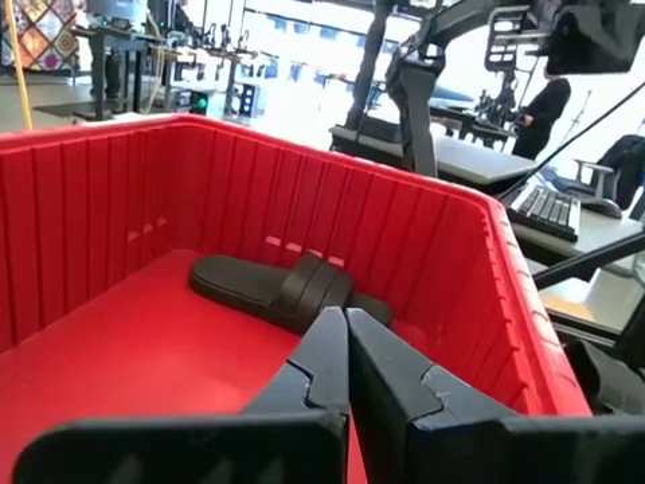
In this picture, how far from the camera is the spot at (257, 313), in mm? 519 mm
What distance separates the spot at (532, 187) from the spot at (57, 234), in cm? 121.0 cm
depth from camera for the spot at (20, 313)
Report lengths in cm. 37.3 cm
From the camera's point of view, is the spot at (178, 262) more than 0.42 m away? yes
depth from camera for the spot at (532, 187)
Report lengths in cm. 125.2 cm
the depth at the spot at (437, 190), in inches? 21.4 in
